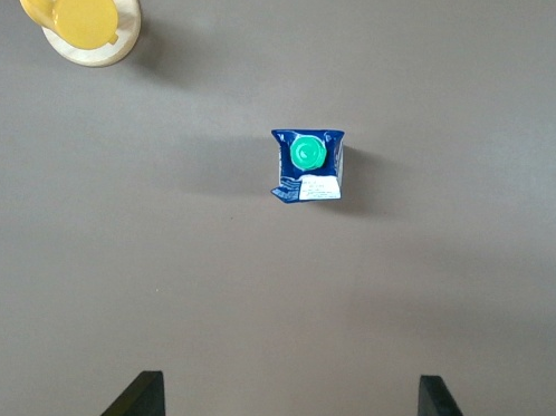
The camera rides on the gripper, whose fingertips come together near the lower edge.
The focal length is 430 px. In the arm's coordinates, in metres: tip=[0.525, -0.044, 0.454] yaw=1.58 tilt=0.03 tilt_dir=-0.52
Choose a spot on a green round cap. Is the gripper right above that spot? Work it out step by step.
Green round cap: pixel (307, 147)
Spot straight below the gripper: (316, 243)
Offset right in the image ≈ -0.002 m
Offset up in the image ≈ 0.117 m
Image right, in the arm's axes = (cos(yaw), sin(yaw)) = (cos(1.58), sin(1.58)) = (-0.009, 1.000)
Image up, in the arm's axes = (-sin(yaw), cos(yaw)) = (-1.000, -0.009)
Move = offset right · image right + offset up · image up = -0.002 · (-0.009, 1.000) + 0.117 · (-1.000, -0.009) = (-0.117, -0.003) m
Goal = tip + move = (0.525, -0.044) + (-0.117, -0.003) = (0.408, -0.047) m
Length of the move = √((-0.117)² + (-0.003)²) = 0.117 m
Lined up (within 0.02 m)? 0.117 ≥ 0.02, so no
